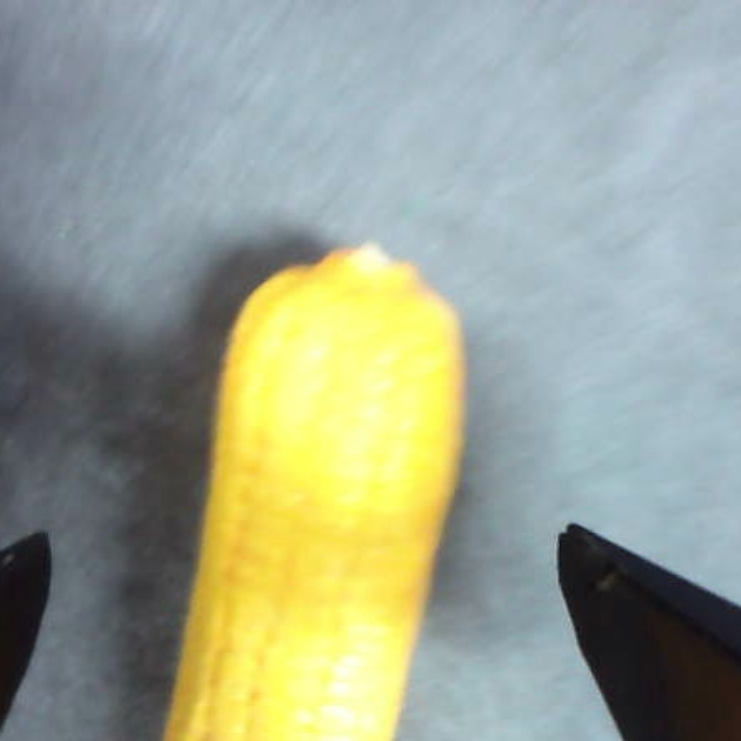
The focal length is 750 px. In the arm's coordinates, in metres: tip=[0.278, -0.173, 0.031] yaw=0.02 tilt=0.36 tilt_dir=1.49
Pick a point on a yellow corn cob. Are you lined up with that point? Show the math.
Yellow corn cob: pixel (337, 442)
Spot straight below the gripper: (306, 553)
Offset right in the picture ≈ 0.004 m
Offset up in the picture ≈ 0.021 m
Picture right, in the arm's axes = (cos(yaw), sin(yaw)) = (cos(0.02), sin(0.02)) = (1.000, 0.020)
Picture up, in the arm's axes = (-sin(yaw), cos(yaw)) = (-0.020, 1.000)
Move = offset right × picture right + offset up × picture up = 0.004 × (1.000, 0.020) + 0.021 × (-0.020, 1.000) = (0.004, 0.021) m
Goal = tip + move = (0.278, -0.173) + (0.004, 0.021) = (0.282, -0.152) m
Length of the move = √(0.004² + 0.021²) = 0.021 m
Lined up (within 0.02 m)? 0.021 ≥ 0.02, so no
